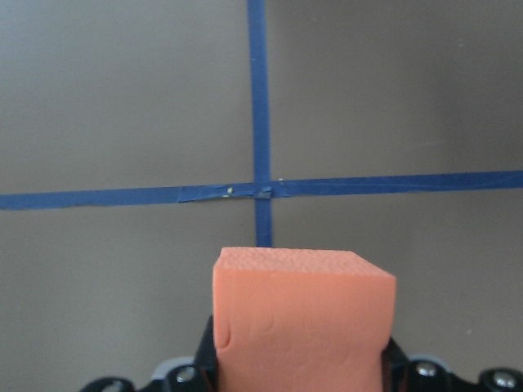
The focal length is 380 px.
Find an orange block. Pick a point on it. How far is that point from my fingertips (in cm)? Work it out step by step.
Where the fingertips would meet: at (291, 332), depth ≈ 16.0 cm
Orange block: at (304, 316), depth ≈ 11.8 cm
Ahead = object depth − fingertip depth = 11.8 − 16.0 = -4.2 cm
Right of the fingertips ≈ 0.1 cm
Down from the fingertips ≈ -2.0 cm
Total distance = √(ahead² + right² + down²) = √((-4.2)² + 0.1² + (-2.0)²) = 4.7 cm
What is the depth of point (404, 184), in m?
0.219
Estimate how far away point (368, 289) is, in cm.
11.9
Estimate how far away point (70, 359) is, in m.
0.223
